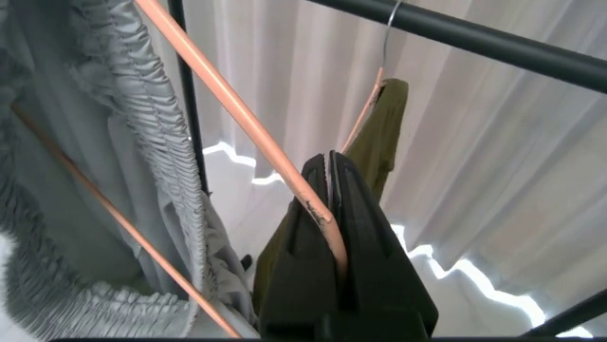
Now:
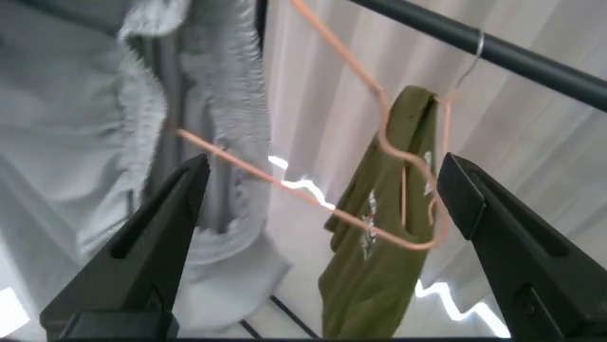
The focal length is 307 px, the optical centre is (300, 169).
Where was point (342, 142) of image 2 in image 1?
[304, 130]
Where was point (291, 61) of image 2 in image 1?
[238, 55]
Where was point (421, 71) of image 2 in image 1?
[368, 48]
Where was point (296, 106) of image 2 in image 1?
[252, 102]
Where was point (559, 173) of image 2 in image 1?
[513, 129]
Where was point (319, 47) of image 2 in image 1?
[263, 38]
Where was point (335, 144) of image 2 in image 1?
[297, 134]
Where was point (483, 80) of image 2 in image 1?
[429, 48]
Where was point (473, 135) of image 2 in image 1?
[429, 104]
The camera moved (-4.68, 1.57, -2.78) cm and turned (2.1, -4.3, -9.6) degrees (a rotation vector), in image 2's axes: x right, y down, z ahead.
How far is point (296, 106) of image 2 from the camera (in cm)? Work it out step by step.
Same point in image 1: (252, 102)
Lens distortion: small
Corrected for the turn = (252, 102) rotated by (-2.1, 4.3, 9.6) degrees = (286, 109)
Shift in x = 286 − 296 = -10 px
Pixels from centre = 286 − 300 = -14 px
Depth = (focal length × move right − pixels from centre × move ahead) ÷ shift = (307 × (-4.68) − (-14) × (-2.78)) ÷ (-10) = (-1436.76 − 38.92) ÷ (-10) = -1475.68 ÷ (-10) = 147.6 cm
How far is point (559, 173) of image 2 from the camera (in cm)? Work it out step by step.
Same point in image 1: (513, 129)
Lens distortion: too large to triangulate
Depth ≈ 87.1 cm
